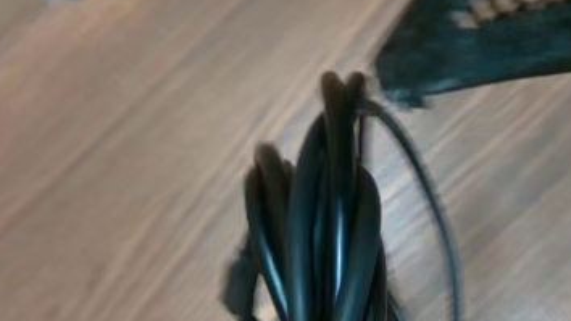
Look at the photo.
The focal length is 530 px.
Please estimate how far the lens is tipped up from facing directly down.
24°.
